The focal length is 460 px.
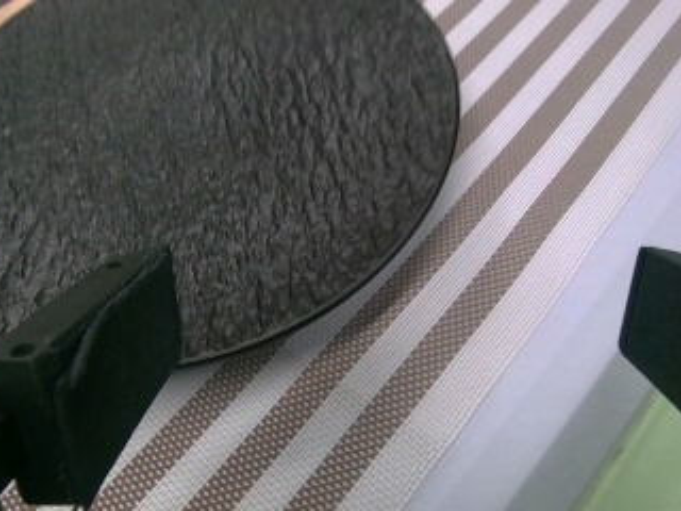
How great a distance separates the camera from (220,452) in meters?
0.140

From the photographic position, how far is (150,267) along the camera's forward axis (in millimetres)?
83

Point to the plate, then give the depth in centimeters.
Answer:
[188, 160], 18.4 centimeters

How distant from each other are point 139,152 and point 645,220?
195 millimetres

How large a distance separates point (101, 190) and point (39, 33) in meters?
0.090

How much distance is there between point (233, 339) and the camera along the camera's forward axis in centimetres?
13.5

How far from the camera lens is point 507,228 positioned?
6.56 inches

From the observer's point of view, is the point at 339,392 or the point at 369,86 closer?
the point at 339,392

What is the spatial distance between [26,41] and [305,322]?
185mm

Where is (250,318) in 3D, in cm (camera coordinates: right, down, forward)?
(-2.7, 1.9, 14.0)

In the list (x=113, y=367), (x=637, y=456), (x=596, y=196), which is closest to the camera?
(x=113, y=367)

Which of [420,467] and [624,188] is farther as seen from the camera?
[624,188]

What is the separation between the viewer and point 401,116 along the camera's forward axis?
17.3cm

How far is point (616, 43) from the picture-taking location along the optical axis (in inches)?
8.00

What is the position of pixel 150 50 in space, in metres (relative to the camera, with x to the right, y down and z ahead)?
(-0.086, -0.093, 0.210)

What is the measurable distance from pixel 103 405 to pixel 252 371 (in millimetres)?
84

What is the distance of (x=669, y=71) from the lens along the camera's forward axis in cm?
19.4

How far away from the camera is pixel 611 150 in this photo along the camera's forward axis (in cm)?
17.8
